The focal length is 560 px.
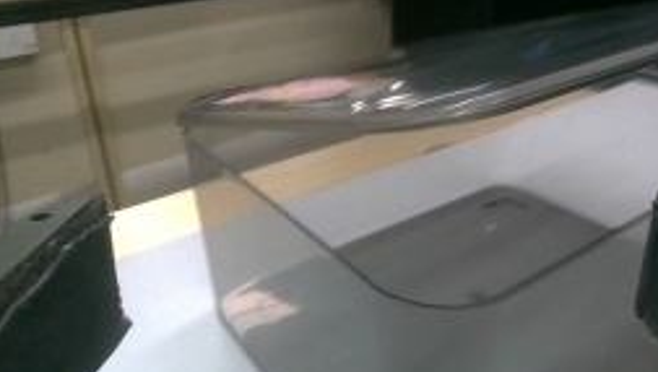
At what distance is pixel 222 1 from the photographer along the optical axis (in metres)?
1.456

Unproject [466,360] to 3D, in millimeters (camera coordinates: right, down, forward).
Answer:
(33, 42, 136)

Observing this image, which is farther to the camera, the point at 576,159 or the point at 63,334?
the point at 576,159

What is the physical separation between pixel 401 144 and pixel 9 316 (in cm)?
28.2

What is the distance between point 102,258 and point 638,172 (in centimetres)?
30.7

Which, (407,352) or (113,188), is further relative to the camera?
(113,188)

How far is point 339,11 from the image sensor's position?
1.678 m

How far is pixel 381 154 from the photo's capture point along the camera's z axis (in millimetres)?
325

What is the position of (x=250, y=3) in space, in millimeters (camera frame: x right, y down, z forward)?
(-210, -490, 1505)

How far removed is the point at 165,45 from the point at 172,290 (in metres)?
1.237

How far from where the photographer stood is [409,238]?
1.098 ft

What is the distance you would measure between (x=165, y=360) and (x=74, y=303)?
0.611 feet

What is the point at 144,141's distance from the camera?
147.7 centimetres

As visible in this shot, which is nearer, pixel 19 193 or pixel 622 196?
pixel 622 196

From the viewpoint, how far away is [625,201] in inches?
12.79

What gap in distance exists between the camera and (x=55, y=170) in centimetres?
134.8

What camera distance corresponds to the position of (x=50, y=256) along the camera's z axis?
73 mm

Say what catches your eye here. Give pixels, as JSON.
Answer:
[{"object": "lifted lid", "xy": [498, 63]}]
